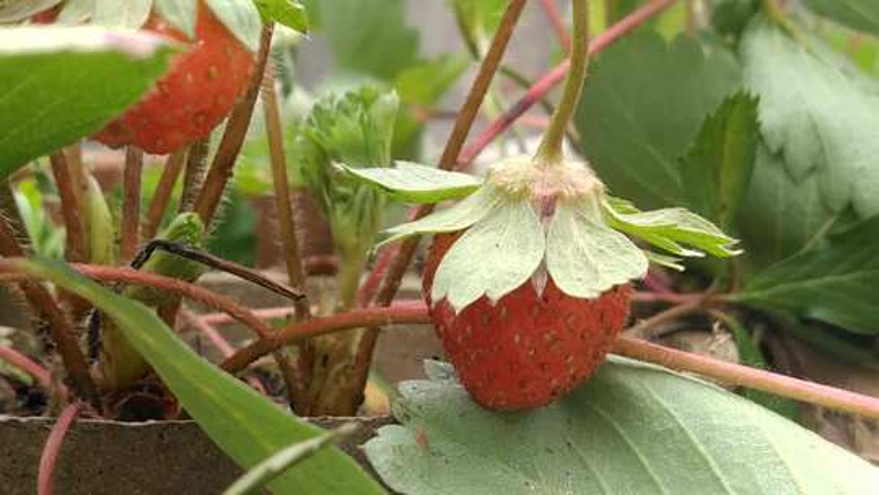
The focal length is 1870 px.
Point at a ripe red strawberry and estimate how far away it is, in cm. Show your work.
Location: (524, 339)
Edge pixels: (437, 331), (612, 344)
Size in pixels = √((612 − 437)² + (344 − 331)²) = 175 px
True size ≈ 2.0 cm
Distance = focal length × true size ÷ size in pixels = 1870 × 2.0 ÷ 175 = 21.4 cm
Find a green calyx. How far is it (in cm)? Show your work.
Location: (544, 232)
Edge pixels: (352, 176), (733, 245)
Size in pixels = √((733 − 352)² + (245 − 176)²) = 387 px
True size ≈ 4.3 cm
Distance = focal length × true size ÷ size in pixels = 1870 × 4.3 ÷ 387 = 20.8 cm
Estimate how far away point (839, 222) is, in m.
0.277
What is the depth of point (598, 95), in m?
0.286
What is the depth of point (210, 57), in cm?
21.1
